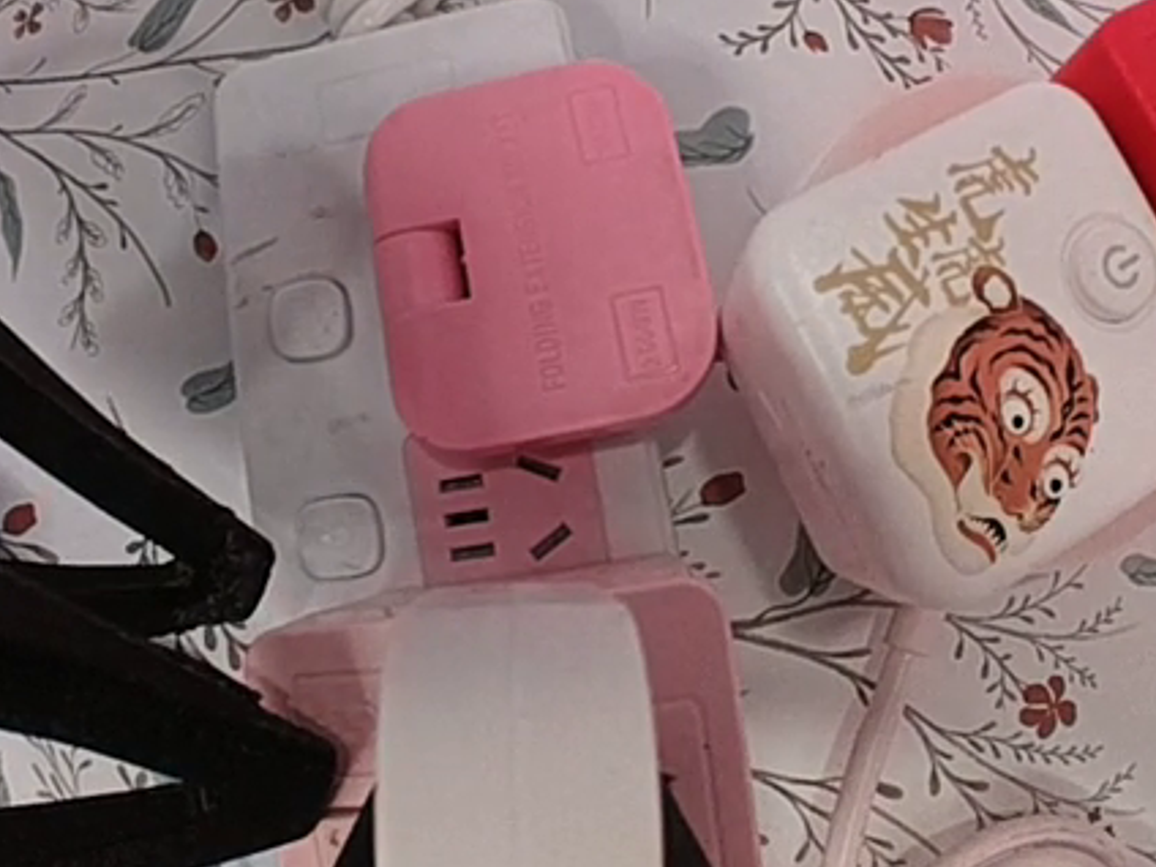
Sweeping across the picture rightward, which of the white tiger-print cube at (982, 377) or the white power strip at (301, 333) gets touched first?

The white power strip.

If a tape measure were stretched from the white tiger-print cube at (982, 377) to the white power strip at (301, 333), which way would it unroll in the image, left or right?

Left.

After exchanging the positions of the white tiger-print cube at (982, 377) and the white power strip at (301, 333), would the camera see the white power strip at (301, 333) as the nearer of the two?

Yes.

